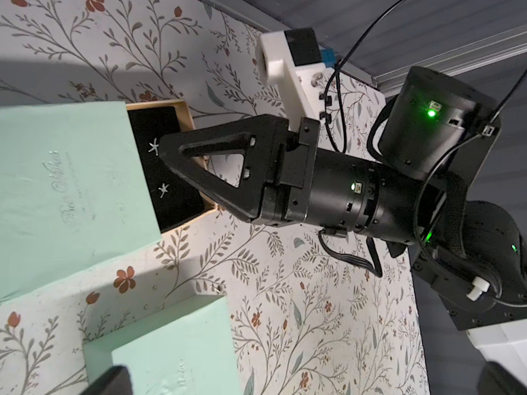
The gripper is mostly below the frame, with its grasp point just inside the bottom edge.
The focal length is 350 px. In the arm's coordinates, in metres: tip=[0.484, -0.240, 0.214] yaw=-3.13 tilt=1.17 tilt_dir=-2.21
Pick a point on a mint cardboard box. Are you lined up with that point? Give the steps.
Mint cardboard box: at (37, 171)
Spot straight below the gripper: (26, 351)
Offset right in the picture ≈ -0.028 m (measured in the arm's xy plane; from this camera angle, the point appears right of the landing spot)
Offset up in the picture ≈ 0.085 m
Picture right, in the arm's axes = (cos(yaw), sin(yaw)) = (cos(-3.13), sin(-3.13)) = (-1.000, -0.012)
Picture up, in the arm's axes = (-sin(yaw), cos(yaw)) = (0.012, -1.000)
Move = offset right × picture right + offset up × picture up = -0.028 × (-1.000, -0.012) + 0.085 × (0.012, -1.000) = (0.029, -0.085) m
New position = tip + move = (0.484, -0.240) + (0.029, -0.085) = (0.513, -0.325) m
Distance to move = √(0.029² + (-0.085)²) = 0.090 m
Lined up (within 0.02 m)? 0.090 ≥ 0.02, so no
